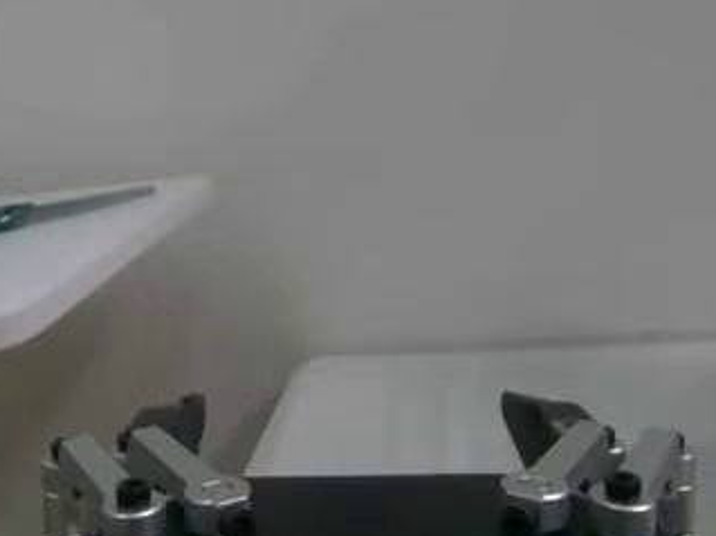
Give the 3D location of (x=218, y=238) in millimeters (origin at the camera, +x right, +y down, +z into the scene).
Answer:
(-140, -29, 732)

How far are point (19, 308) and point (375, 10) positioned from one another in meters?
0.43

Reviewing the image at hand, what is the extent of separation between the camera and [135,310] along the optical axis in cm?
77.2

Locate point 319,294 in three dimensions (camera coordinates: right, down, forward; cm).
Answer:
(-3.9, 2.6, 74.2)

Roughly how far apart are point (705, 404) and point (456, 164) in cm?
28.4

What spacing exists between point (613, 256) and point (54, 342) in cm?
58.7

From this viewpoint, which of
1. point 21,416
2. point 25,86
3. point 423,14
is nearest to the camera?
point 423,14

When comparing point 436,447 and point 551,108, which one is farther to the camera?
point 551,108

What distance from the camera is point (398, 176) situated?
2.270ft

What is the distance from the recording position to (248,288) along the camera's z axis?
2.453ft

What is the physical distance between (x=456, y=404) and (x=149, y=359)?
0.35 m

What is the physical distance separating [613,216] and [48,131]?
54.8 cm

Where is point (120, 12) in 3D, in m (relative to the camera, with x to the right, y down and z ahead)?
(-0.222, -0.238, 0.664)

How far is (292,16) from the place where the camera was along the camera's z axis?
2.136 feet

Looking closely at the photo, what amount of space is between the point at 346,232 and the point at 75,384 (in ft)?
1.19

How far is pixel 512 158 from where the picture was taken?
0.68 m

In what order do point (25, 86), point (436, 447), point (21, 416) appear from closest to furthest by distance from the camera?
point (436, 447) → point (25, 86) → point (21, 416)

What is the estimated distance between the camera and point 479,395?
0.64 meters

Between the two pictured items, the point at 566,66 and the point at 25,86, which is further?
the point at 25,86

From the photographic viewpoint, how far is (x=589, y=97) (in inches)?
25.64

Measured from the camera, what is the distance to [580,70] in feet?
2.11

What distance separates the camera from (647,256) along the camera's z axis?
2.276ft

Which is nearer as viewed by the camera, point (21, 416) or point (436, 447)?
point (436, 447)
